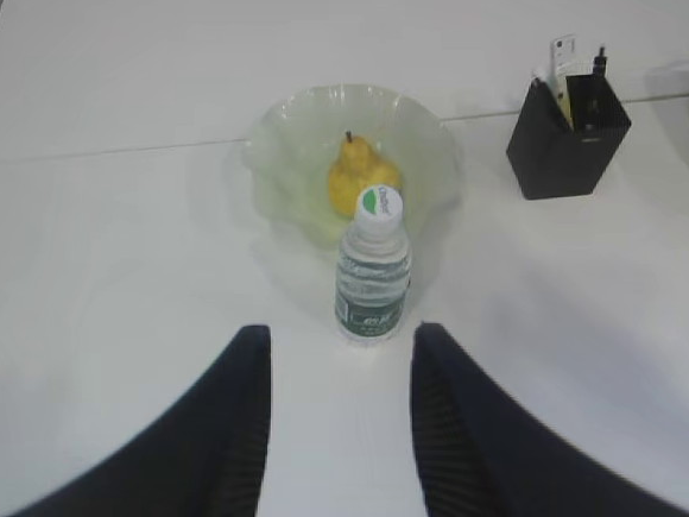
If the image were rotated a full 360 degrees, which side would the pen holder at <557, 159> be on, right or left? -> right
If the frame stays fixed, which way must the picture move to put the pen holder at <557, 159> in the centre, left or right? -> left
